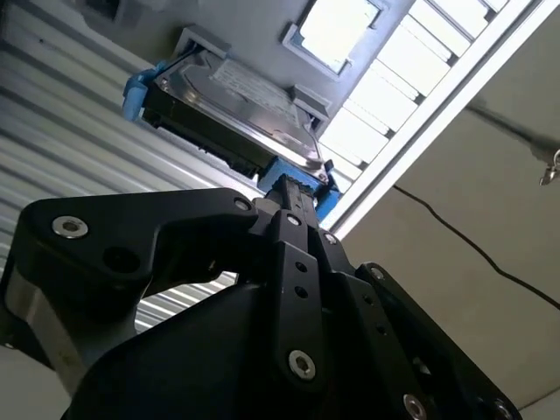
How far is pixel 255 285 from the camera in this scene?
91 millimetres

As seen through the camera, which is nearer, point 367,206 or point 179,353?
point 179,353

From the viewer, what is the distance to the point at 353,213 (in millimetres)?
377

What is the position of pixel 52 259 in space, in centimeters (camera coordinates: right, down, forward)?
(-4.3, 1.0, 6.5)

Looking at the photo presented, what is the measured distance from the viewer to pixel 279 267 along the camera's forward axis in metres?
0.089

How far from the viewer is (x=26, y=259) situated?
6.7 centimetres

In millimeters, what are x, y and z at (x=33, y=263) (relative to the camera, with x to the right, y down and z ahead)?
(-48, 11, 67)

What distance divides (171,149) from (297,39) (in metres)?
0.153

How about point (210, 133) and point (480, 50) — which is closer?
point (210, 133)

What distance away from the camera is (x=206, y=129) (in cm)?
16.8

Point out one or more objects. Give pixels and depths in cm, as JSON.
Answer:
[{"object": "disk", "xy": [233, 96], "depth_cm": 19.7}]

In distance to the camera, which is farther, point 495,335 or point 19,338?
point 495,335

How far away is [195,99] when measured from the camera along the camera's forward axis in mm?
168

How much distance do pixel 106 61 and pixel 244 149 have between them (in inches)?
7.82

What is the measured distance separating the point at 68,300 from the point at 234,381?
0.036 metres

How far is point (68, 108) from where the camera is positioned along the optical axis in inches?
12.29

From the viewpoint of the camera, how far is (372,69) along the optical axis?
298mm

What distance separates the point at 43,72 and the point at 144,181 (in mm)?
126
